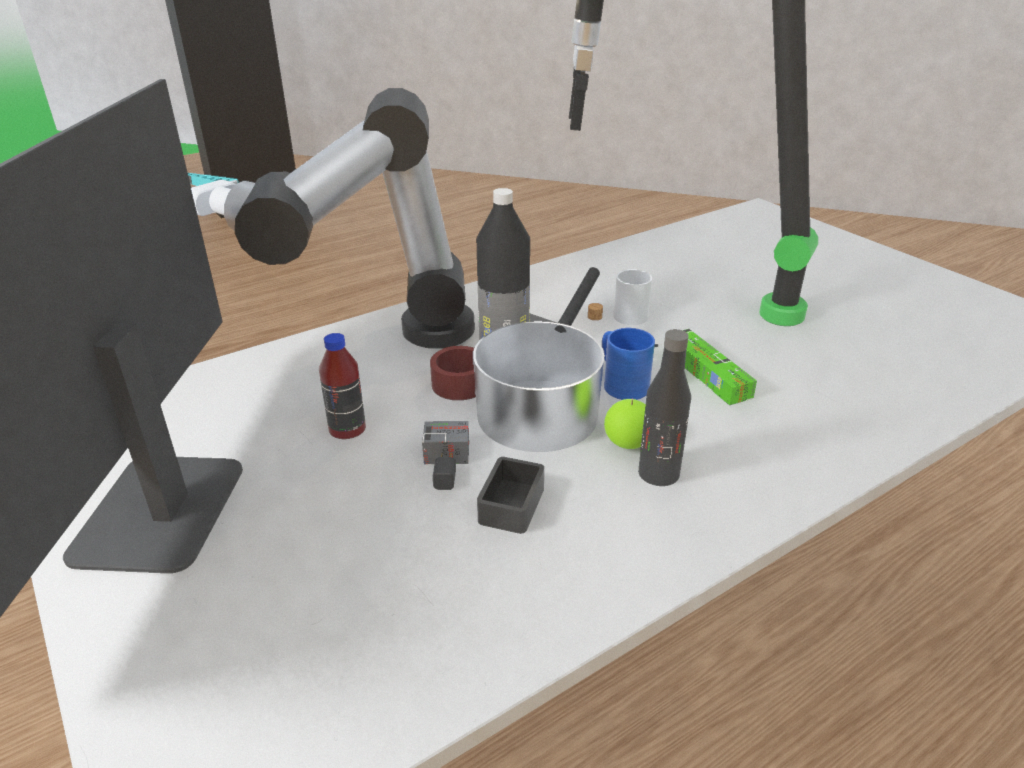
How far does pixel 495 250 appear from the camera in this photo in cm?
123.8

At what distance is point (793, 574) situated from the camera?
82.52 inches

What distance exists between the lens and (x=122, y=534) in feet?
3.366

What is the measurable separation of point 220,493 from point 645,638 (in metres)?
0.605

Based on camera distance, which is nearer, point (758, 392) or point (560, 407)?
point (560, 407)

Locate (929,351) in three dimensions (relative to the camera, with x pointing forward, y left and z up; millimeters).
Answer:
(1422, -756, 59)

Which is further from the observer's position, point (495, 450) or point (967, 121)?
point (967, 121)

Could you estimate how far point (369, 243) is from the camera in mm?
3930

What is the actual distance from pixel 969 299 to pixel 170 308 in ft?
4.882

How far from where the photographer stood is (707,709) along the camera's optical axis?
69.40 inches

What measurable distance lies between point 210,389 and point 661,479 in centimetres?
76.3

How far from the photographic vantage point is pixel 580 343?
1266 millimetres

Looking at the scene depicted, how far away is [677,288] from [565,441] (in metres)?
0.598

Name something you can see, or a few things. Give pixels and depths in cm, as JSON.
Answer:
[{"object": "bottle", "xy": [341, 389], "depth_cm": 116.0}]

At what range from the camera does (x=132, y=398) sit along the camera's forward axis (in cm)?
93.9

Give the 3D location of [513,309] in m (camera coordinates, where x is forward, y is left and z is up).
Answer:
(1.298, -0.002, 0.123)

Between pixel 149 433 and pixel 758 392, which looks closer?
pixel 149 433

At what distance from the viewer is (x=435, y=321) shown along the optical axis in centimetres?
141.3
